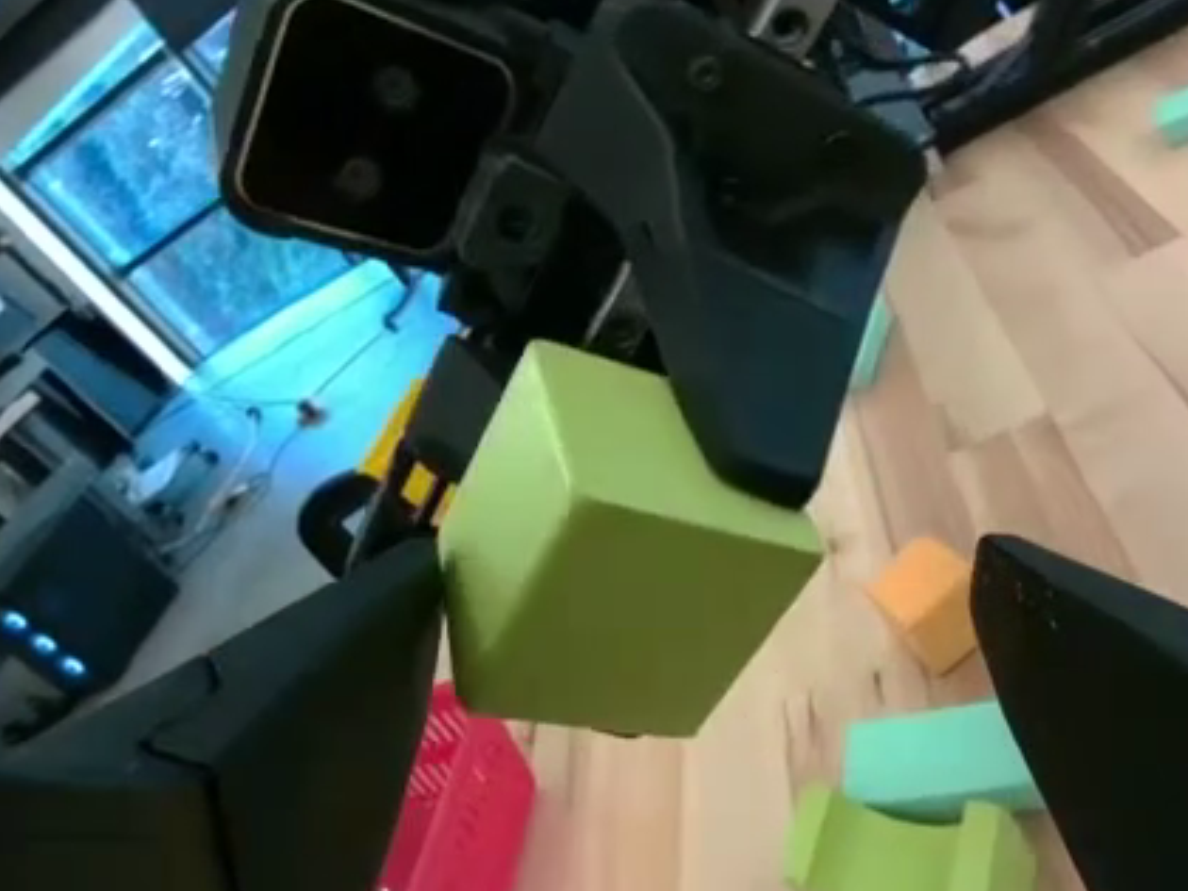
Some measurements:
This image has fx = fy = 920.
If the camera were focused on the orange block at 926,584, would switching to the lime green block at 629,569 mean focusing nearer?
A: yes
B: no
A: yes

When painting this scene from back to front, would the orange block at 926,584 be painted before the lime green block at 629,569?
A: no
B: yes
B: yes

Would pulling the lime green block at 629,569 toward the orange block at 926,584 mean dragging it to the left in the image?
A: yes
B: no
B: no

